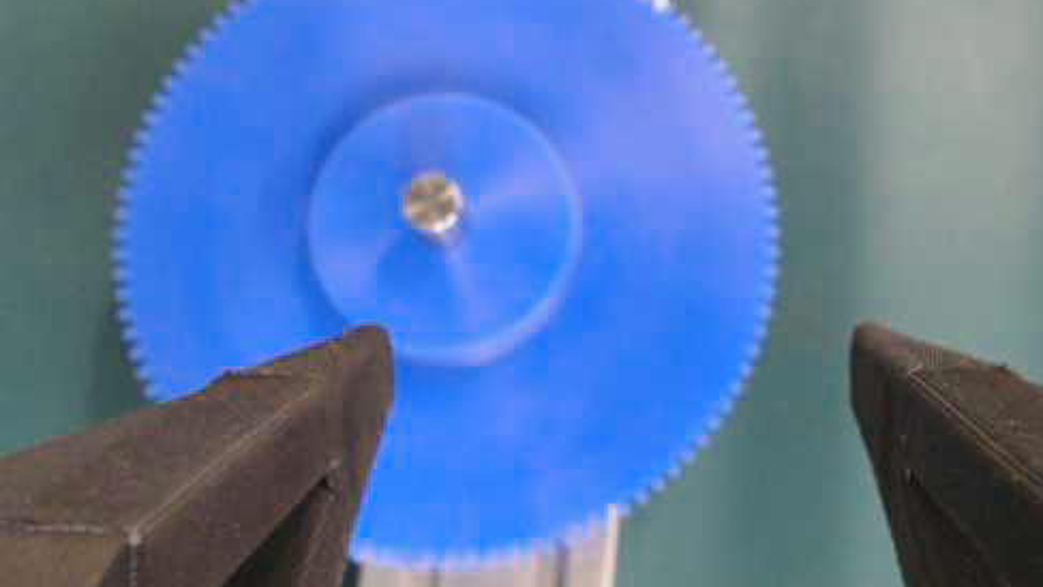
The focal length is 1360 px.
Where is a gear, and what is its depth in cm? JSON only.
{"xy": [450, 138], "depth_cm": 30.7}
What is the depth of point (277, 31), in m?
0.32
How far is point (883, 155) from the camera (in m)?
0.37
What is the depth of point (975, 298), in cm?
36.6
